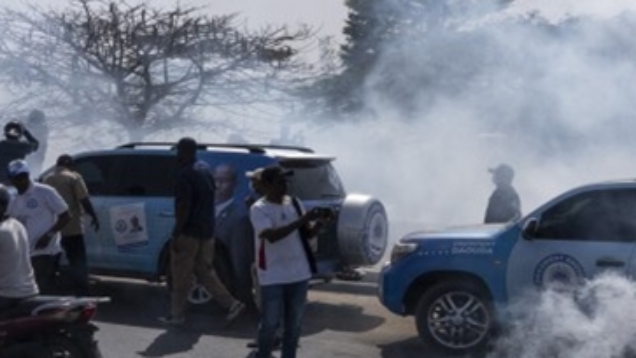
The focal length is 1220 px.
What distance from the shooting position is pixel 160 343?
32.4ft

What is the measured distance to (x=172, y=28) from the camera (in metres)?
20.2

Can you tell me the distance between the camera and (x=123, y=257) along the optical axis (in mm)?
11850

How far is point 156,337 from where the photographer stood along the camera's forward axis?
398 inches

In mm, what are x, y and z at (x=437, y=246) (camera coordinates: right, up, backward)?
(924, -523, -9388)

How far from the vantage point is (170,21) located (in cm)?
2028

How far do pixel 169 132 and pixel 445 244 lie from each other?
1192 centimetres

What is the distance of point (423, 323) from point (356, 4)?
14.9 meters

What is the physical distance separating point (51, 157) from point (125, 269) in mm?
13026

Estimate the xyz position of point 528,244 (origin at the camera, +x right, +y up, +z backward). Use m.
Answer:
(1.57, -0.49, -8.99)

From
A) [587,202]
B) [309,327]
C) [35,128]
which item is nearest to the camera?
[587,202]

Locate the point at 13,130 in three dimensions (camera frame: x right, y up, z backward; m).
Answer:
(-3.26, 0.51, -13.26)

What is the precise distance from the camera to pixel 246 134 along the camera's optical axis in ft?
70.4

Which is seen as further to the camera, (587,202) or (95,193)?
(95,193)

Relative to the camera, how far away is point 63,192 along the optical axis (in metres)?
10.9

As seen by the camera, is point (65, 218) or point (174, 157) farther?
point (174, 157)

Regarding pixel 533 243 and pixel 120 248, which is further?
pixel 120 248

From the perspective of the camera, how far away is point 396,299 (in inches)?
379

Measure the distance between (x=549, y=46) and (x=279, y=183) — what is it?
10912mm

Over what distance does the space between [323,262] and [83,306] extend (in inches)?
159

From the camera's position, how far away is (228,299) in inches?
422

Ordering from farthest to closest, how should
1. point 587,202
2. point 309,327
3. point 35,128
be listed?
point 35,128 → point 309,327 → point 587,202

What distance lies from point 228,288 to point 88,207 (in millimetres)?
1480
